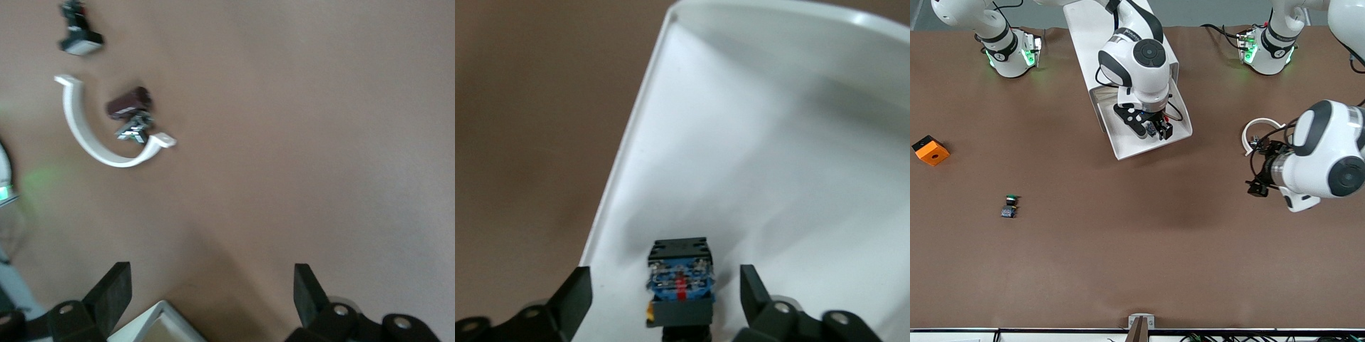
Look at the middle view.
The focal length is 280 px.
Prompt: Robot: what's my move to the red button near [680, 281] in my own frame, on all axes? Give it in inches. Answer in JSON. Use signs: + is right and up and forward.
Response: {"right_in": 0.3, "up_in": -0.3, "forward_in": 0.1}

